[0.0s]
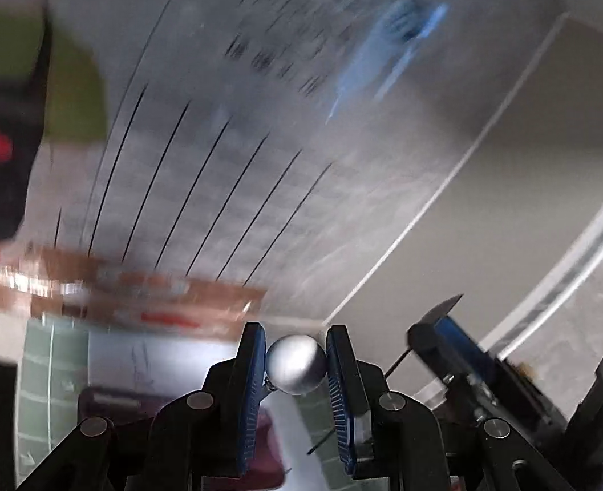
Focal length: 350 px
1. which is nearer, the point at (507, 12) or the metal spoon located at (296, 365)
The metal spoon located at (296, 365).
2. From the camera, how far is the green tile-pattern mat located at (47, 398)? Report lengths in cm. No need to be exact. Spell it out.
Twenty-eight centimetres.
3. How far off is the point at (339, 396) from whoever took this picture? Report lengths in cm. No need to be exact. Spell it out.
Nine centimetres.
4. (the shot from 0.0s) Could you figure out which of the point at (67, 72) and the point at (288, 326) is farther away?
The point at (288, 326).
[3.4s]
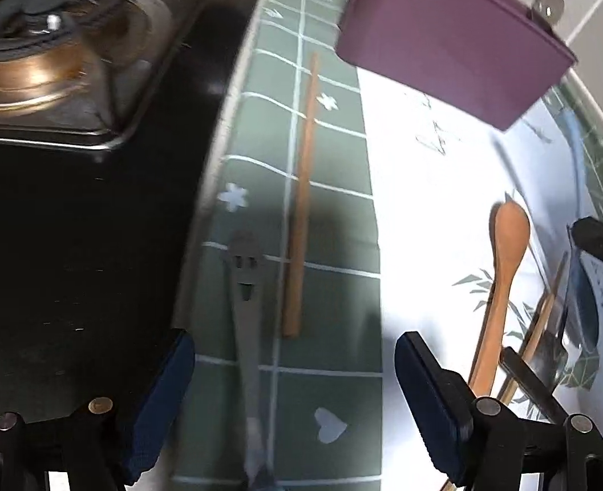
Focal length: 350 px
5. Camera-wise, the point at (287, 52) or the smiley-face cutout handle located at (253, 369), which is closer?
The smiley-face cutout handle located at (253, 369).
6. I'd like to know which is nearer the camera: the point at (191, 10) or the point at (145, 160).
The point at (145, 160).
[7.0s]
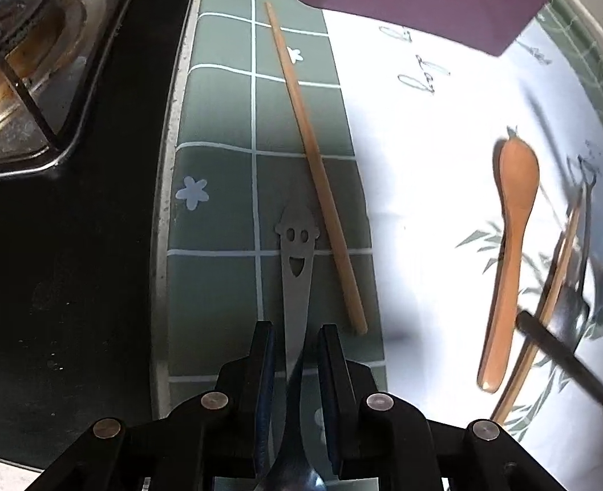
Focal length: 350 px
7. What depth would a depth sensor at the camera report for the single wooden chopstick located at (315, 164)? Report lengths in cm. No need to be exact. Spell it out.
Sixteen centimetres.
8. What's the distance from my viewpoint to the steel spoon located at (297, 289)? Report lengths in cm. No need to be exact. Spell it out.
Fourteen centimetres.
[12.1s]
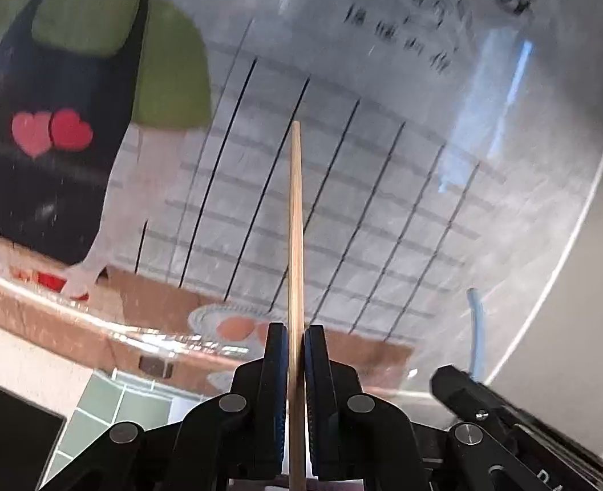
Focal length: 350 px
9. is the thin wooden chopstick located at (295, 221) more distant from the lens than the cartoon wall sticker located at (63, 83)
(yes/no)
No.
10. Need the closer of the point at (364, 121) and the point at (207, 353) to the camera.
The point at (364, 121).
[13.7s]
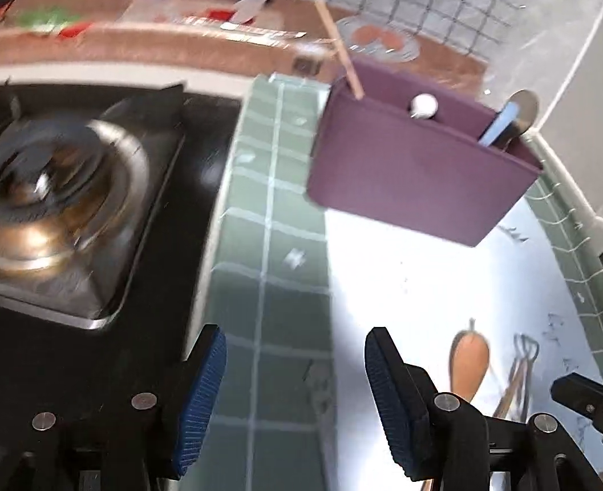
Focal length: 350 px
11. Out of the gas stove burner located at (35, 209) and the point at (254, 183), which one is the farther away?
The point at (254, 183).
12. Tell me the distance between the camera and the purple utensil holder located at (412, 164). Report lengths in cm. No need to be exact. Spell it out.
Twenty-five centimetres.
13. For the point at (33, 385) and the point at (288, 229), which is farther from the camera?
The point at (288, 229).
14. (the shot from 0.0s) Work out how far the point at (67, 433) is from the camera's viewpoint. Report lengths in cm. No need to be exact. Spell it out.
Twenty-seven centimetres.
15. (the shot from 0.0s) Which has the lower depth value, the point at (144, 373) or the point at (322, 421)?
The point at (144, 373).
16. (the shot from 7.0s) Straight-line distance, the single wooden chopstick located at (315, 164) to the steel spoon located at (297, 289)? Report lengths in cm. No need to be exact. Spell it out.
Six centimetres.
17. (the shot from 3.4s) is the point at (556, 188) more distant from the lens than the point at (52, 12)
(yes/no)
Yes.
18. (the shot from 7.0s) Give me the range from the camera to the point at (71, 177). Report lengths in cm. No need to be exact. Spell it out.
Thirteen centimetres.
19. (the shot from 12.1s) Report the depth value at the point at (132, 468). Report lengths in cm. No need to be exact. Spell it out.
Five centimetres.
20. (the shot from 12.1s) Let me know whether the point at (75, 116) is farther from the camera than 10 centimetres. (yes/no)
Yes.
